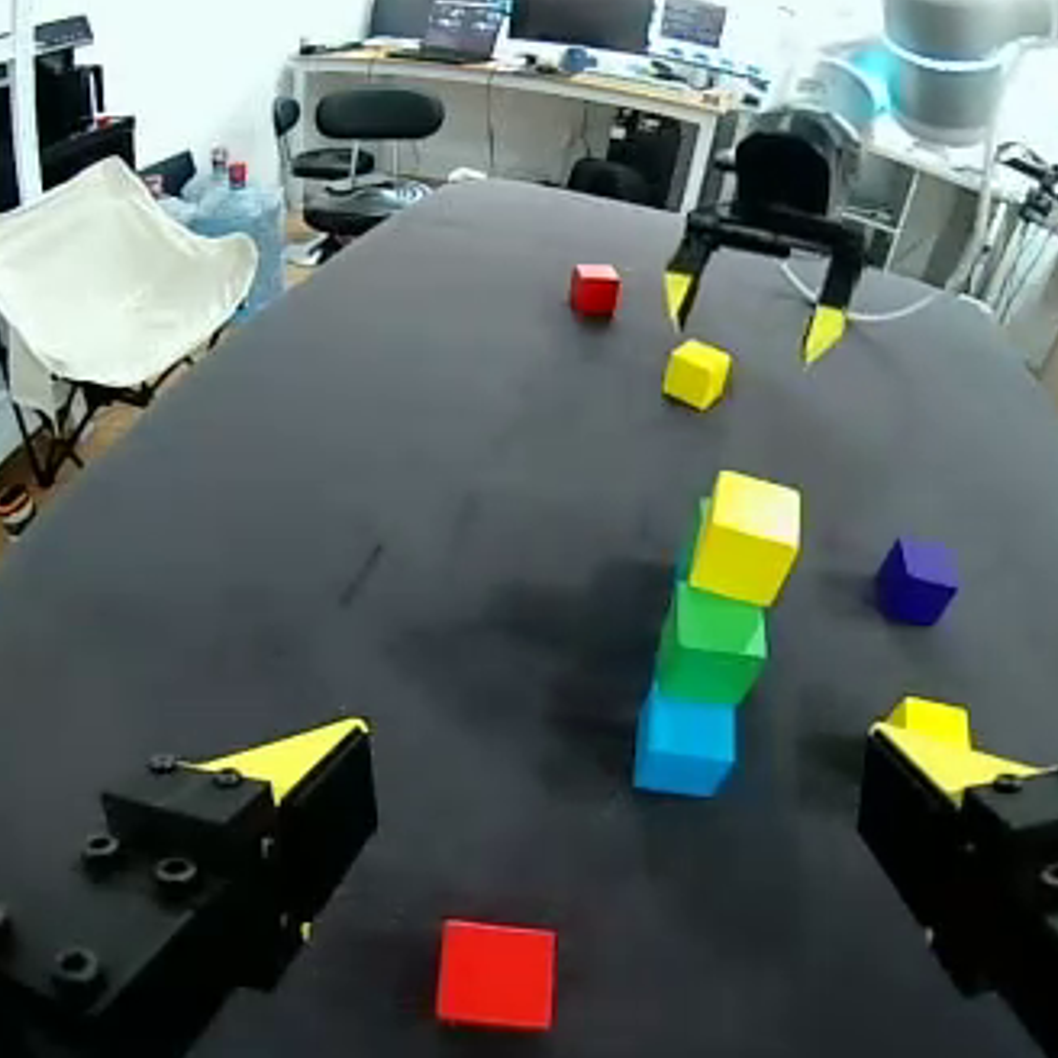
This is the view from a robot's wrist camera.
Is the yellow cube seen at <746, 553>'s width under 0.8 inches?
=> No
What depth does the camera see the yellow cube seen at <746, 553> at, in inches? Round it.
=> 9 inches
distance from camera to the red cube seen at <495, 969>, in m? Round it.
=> 0.15 metres
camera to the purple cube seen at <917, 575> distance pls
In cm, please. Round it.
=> 31 centimetres
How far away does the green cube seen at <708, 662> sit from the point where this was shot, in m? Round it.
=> 0.22 metres
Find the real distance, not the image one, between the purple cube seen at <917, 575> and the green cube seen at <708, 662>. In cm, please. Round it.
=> 15 centimetres
